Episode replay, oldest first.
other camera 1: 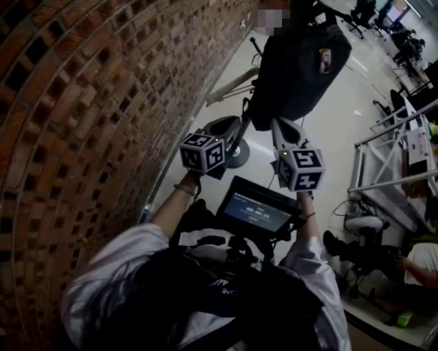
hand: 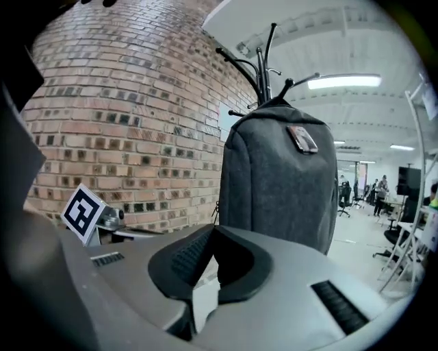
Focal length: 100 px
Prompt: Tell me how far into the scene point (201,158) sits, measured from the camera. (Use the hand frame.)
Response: 656 mm

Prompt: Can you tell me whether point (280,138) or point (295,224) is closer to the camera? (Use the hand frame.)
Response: point (295,224)

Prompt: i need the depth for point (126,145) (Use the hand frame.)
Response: 382 mm

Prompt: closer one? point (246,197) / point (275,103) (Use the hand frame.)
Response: point (246,197)

